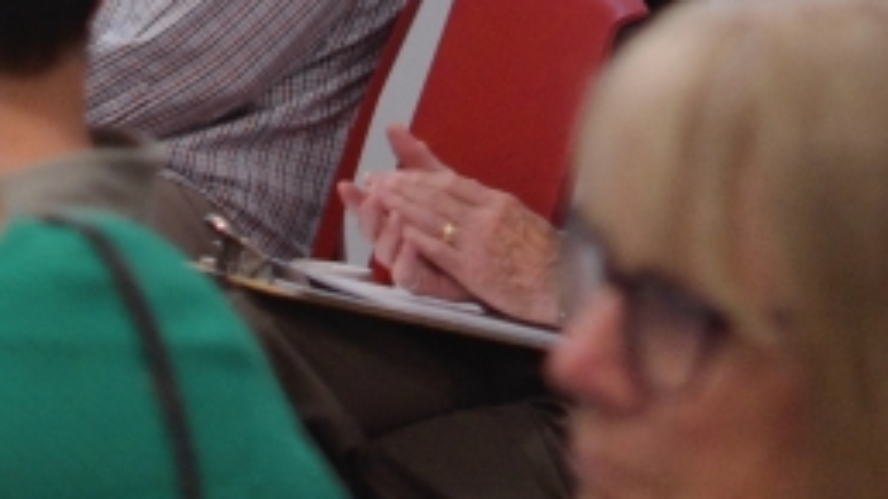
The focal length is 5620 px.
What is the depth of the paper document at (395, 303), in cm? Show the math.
Edge pixels: (239, 276), (555, 342)
Real size ≈ 27.6 cm
Size in pixels = √((555 - 239)² + (342 - 276)²) = 323 px
Depth = focal length · real size / size in pixels = 5620 · 27.6 / 323 = 480.2 cm
